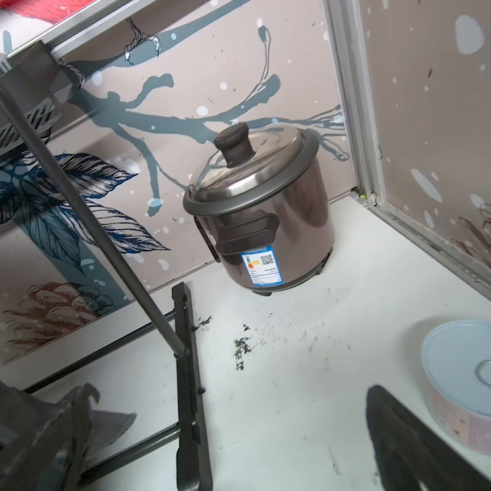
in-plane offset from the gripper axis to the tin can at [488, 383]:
right: 18.9cm, down: 8.8cm
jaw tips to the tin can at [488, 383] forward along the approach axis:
7.6cm
